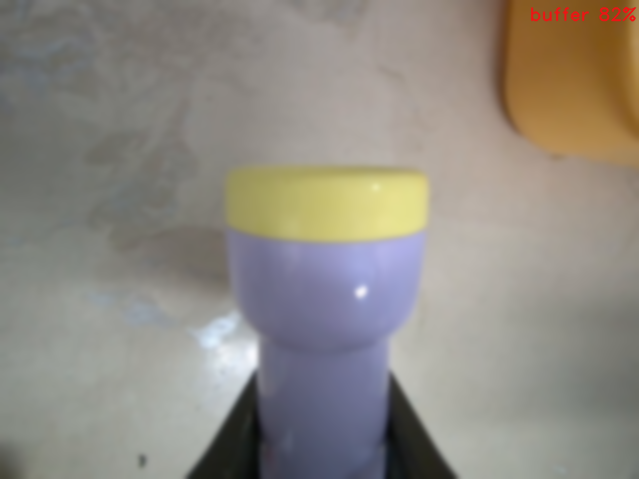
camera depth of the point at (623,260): 19.4 centimetres
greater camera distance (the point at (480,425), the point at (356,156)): the point at (480,425)
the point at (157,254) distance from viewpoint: 13.5 centimetres
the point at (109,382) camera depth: 13.9 centimetres
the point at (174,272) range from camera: 13.7 centimetres
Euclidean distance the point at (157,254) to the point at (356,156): 11.2 centimetres
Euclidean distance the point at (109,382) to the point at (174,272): 6.1 centimetres
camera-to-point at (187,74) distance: 12.7 centimetres
